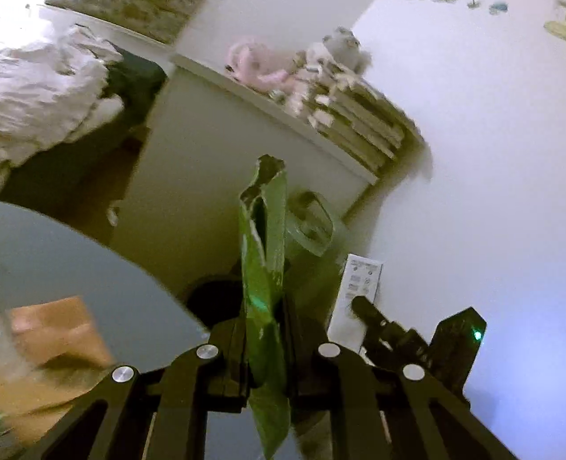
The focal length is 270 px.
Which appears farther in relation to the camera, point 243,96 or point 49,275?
point 243,96

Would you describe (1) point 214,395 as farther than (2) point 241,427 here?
No

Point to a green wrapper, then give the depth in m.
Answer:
(265, 273), 0.085 m

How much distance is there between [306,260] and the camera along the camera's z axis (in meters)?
0.541

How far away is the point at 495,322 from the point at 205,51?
1768mm

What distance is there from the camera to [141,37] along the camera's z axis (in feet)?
3.848

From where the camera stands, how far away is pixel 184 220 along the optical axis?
66.6 cm

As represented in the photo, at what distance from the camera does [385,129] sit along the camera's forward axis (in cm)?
62.6

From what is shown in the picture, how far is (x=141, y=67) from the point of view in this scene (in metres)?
1.110

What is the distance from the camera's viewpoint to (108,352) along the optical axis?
169 mm

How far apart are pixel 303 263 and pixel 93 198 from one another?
0.986 m

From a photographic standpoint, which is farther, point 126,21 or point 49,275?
point 126,21

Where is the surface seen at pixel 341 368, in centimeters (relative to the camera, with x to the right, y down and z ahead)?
(1.7, 3.8, 6.8)

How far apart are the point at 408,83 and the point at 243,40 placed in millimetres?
1062

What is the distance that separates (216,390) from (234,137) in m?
0.576

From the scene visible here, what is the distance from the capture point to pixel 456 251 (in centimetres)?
48.8

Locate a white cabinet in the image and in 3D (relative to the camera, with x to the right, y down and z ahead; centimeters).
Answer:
(203,167), at (-18.3, -14.5, 59.9)

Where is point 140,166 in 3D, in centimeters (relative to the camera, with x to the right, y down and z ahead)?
(-32.9, -14.9, 56.3)

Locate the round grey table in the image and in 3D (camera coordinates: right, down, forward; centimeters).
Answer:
(52,273), at (-20.6, 3.9, 17.9)

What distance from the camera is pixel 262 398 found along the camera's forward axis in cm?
8.5
